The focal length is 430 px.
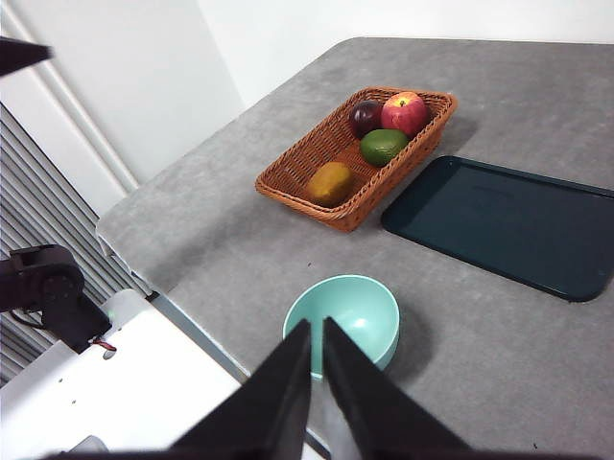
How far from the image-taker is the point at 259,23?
132.2 cm

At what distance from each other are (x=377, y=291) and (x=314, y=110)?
53.2 cm

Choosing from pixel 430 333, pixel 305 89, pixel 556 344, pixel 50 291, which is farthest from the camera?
pixel 305 89

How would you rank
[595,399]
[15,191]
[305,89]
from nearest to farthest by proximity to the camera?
[595,399] → [305,89] → [15,191]

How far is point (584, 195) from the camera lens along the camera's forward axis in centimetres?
51.1

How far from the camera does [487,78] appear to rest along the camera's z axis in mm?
767

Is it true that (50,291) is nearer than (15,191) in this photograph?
Yes

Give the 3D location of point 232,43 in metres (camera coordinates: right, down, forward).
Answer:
(-0.281, -0.636, 1.488)

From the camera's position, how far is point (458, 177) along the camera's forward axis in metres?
0.602

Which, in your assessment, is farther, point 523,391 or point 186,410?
point 186,410

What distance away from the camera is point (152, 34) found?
1.407 meters

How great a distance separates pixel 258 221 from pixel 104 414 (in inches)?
12.86

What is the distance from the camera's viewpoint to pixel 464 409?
38.7cm

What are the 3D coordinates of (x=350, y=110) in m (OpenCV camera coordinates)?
(0.059, -0.193, 0.707)

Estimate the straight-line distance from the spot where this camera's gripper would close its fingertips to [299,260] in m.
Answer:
0.466

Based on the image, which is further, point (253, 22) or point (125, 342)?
point (253, 22)

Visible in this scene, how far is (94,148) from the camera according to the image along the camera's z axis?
4.663ft

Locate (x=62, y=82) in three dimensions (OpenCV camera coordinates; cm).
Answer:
(-74.5, -43.3, 128.5)

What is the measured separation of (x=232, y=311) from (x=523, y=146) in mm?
460

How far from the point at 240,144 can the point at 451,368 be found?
0.626m

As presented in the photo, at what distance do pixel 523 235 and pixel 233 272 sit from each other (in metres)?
0.376

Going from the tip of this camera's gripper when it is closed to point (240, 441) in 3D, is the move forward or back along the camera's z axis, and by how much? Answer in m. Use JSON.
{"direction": "back", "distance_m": 0.055}

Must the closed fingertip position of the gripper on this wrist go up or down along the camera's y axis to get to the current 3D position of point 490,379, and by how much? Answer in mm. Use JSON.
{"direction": "down", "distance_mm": 109}

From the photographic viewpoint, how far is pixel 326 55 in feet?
3.545

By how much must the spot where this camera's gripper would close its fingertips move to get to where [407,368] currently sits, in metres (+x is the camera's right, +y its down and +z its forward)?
(0.091, 0.110, 0.308)

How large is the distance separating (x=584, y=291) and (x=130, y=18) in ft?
4.701

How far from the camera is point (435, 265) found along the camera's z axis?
510 mm
